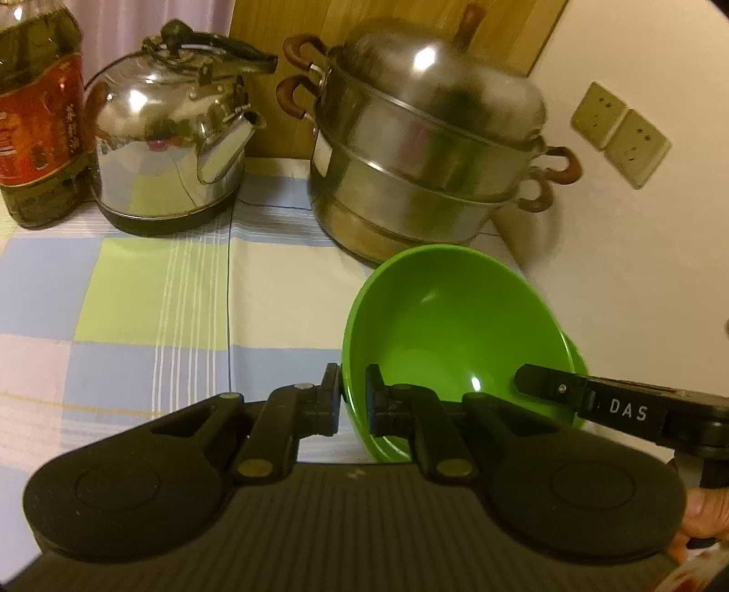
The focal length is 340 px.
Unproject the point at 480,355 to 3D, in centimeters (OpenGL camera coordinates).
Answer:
(8.6, -4.7, -22.0)

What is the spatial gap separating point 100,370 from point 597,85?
29.47 inches

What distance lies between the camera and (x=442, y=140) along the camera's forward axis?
0.974ft

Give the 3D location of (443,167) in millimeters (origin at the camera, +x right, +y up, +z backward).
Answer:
(89, 121, -319)

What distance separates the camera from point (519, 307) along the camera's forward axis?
0.20m

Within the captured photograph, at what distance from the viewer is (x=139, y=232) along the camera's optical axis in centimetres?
36.3

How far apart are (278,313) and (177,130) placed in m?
0.23

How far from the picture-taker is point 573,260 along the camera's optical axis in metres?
0.45

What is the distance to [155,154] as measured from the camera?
12.12 inches

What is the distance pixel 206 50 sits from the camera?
31.6 cm

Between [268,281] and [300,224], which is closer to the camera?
[268,281]

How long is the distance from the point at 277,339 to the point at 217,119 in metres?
0.24

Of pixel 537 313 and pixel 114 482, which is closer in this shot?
pixel 114 482

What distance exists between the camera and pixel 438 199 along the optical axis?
348 mm

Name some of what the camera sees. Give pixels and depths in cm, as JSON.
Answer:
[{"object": "steamer pot", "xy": [424, 150], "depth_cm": 31.0}, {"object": "checked tablecloth", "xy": [137, 296], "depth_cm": 32.1}]

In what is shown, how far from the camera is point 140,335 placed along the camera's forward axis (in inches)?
11.72

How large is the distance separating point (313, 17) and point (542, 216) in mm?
480

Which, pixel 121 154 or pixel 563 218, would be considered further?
pixel 563 218
